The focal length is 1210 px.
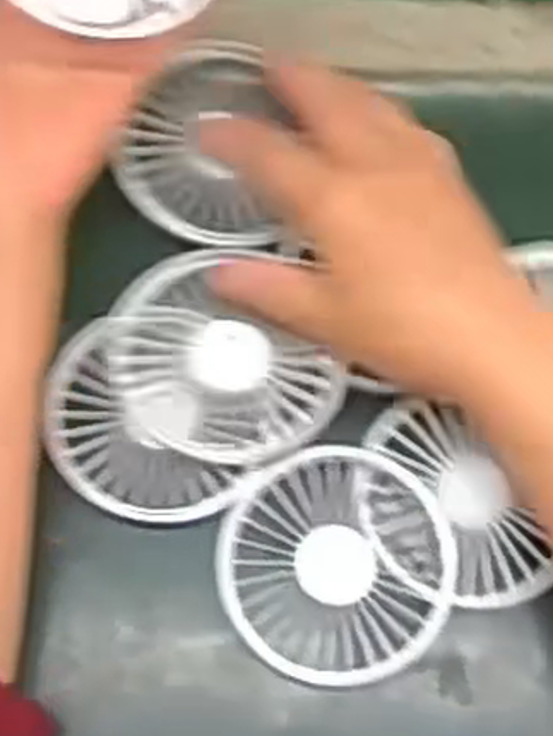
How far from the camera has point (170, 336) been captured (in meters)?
0.48

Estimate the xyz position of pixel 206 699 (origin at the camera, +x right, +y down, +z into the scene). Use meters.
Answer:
(-0.027, 0.126, 0.454)

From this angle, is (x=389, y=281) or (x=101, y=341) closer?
(x=389, y=281)

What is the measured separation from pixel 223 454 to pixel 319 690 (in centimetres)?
9.8

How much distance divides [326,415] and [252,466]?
0.04m

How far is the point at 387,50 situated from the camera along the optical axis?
1.708 feet

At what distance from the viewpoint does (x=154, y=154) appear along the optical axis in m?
0.50

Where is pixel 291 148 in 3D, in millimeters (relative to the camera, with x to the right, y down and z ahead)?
(5, -81, 457)

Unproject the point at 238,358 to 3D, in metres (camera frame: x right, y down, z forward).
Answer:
(-0.015, -0.003, 0.471)

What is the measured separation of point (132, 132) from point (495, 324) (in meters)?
0.17

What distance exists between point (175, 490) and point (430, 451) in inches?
4.00

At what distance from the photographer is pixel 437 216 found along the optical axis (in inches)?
17.35

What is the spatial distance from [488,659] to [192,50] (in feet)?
0.90

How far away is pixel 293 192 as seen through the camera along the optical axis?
0.45 metres

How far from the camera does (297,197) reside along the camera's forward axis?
448 millimetres

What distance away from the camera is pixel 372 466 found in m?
0.47

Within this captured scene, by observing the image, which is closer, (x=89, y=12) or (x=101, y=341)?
(x=89, y=12)

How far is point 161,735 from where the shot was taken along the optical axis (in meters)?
0.45

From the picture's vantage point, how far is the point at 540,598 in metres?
0.47
